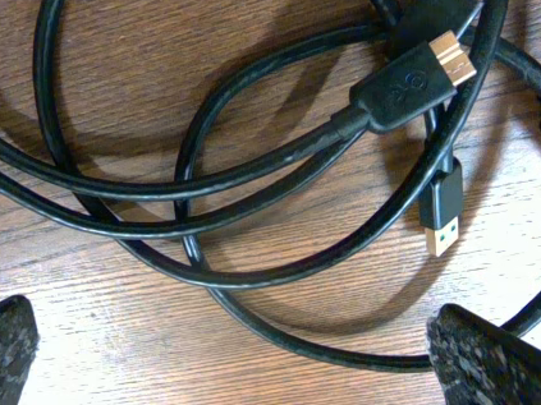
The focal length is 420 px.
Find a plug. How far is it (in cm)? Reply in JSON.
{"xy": [413, 84], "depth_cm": 10.0}
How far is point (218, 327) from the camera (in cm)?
15.9
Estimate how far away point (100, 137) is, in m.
0.137
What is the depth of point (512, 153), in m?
0.135
